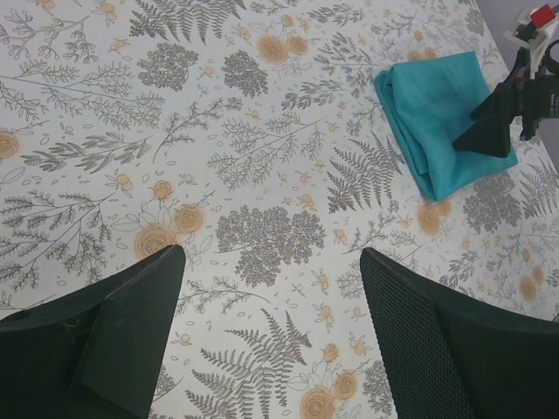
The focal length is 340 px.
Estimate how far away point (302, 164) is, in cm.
41.8
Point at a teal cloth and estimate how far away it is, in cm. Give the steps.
Location: (430, 96)
Edges: (421, 61), (471, 181)
Span in pixels = sqrt((471 - 421)**2 + (181 - 61)**2) = 130 px
True span ~ 19.5 cm
Depth = focal length * true span / span in pixels = 340 * 19.5 / 130 = 51.0 cm
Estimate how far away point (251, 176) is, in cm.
38.7
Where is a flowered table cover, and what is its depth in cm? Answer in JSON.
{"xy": [218, 128], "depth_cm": 38.4}
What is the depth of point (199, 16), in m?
0.408
